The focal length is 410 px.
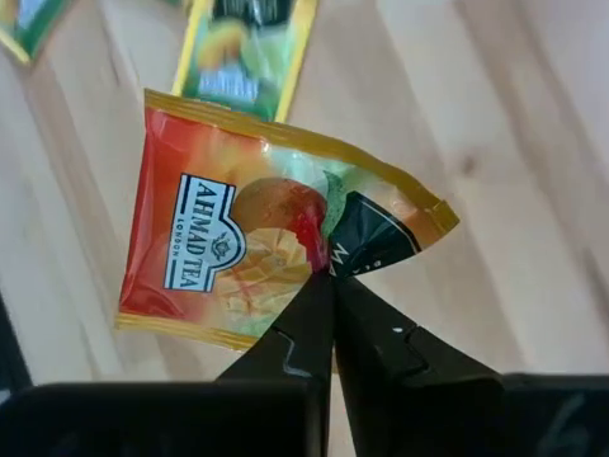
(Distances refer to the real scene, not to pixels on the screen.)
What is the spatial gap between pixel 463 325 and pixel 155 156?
0.504 feet

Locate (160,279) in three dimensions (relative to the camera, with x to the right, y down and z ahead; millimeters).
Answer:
(-39, 14, 112)

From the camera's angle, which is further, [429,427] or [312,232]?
[312,232]

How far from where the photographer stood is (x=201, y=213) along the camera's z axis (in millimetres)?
106

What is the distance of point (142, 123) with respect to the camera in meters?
0.223

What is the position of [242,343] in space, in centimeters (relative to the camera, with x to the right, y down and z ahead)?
(-1.8, 3.3, 11.9)

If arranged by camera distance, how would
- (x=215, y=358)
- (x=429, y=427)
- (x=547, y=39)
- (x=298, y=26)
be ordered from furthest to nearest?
(x=215, y=358) > (x=298, y=26) > (x=547, y=39) > (x=429, y=427)

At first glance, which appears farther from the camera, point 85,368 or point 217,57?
point 85,368

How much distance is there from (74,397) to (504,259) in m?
0.184

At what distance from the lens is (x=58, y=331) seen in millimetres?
247

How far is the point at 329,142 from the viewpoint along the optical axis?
102 millimetres

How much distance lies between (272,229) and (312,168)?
19 millimetres

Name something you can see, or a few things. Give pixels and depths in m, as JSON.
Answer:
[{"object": "red-pink sachet", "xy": [245, 229], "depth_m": 0.107}]

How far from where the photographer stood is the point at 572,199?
17.5 centimetres

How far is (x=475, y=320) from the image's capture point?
0.188m

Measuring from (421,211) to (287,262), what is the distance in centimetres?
3.7

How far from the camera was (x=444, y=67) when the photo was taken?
184 millimetres

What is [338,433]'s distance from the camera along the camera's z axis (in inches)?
8.19
